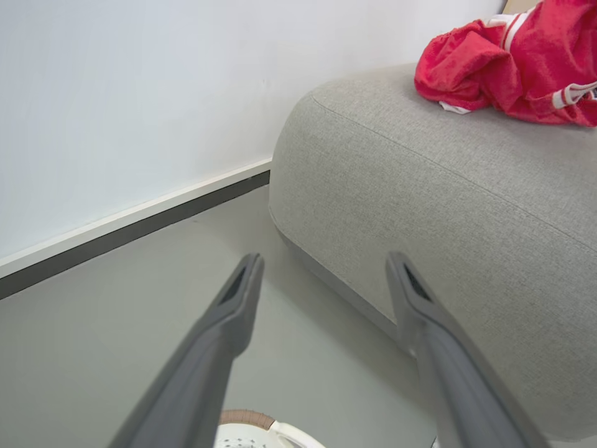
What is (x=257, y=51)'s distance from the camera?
0.590m

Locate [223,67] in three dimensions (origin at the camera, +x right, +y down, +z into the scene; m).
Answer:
(-0.133, -0.280, 0.560)

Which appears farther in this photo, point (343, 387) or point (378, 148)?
point (343, 387)

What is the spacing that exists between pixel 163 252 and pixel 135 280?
0.077 metres

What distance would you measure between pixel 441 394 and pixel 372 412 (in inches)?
17.50

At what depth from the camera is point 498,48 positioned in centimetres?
31.1

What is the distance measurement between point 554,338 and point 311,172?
0.331m

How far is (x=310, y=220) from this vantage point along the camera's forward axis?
0.452m

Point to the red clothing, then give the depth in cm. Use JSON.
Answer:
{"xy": [516, 69], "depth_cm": 31.8}

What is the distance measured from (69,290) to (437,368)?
2.039ft

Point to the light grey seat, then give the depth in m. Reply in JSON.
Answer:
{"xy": [479, 205], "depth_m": 0.297}

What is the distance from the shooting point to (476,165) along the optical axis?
310 millimetres

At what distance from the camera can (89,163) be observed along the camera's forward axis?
489 mm

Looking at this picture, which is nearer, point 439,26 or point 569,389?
point 569,389

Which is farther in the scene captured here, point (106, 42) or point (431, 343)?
point (106, 42)

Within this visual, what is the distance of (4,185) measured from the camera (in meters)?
0.424

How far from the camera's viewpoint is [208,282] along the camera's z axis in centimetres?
56.5

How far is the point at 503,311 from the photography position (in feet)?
0.963

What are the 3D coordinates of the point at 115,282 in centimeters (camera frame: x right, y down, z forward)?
(-31.9, 10.3, 54.3)
